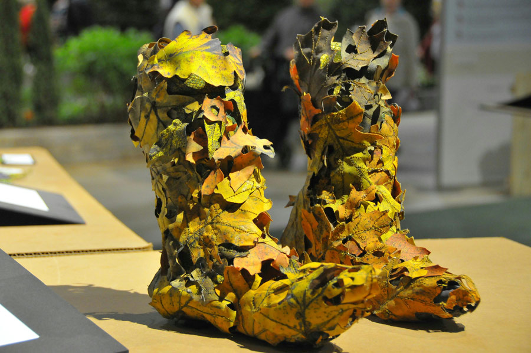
The distance separating the orange autumn leaf at 242,143 and the orange leaf boot at 227,206 is roughly 0.068 metres.
The camera sees the orange autumn leaf at 242,143 at a depth of 0.966 metres.
The distance between the lens and the point at 154,72 is 0.980 metres.
The distance between the camera and the orange leaf boot at 227,206 comes out to 0.972 metres.
Along the camera's viewing axis, the maple leaf at 197,59 is 0.973 metres out.
The estimated depth of the point at 218,195 from the camera is 0.963 metres.
